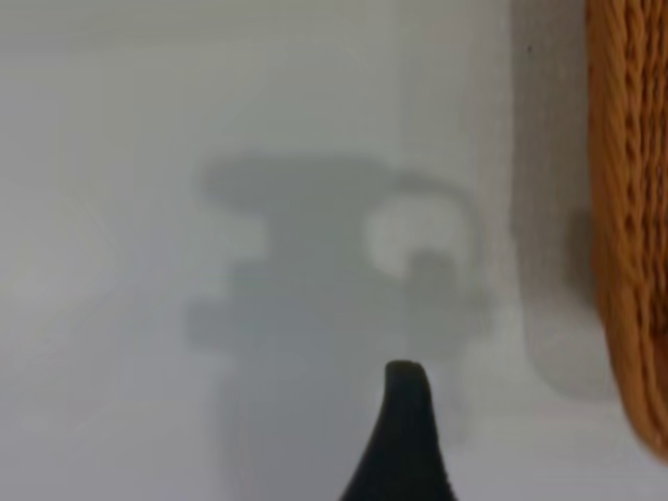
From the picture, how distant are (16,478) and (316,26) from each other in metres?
0.284

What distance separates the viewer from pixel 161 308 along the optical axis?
0.337m

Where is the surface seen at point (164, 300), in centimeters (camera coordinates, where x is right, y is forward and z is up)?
(-9.3, 33.7, -2.2)

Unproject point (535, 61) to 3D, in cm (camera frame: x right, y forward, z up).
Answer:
(10.2, 33.8, 10.3)

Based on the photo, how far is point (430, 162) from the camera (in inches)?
13.33

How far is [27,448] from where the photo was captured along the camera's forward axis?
1.109ft

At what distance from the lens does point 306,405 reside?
1.123ft

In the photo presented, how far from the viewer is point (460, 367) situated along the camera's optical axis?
0.344 meters

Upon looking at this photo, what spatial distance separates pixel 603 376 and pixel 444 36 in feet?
0.658

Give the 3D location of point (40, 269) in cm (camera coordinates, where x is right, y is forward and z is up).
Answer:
(-15.6, 33.4, -0.6)

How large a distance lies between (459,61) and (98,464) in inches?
11.21

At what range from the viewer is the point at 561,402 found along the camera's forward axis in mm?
347

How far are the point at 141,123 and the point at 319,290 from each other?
0.127 metres

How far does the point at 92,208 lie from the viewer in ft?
1.094

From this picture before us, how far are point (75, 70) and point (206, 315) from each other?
14.2 centimetres

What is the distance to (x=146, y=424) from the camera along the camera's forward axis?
340 millimetres

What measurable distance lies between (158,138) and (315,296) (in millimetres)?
116

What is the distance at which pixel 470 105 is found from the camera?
33.8 cm
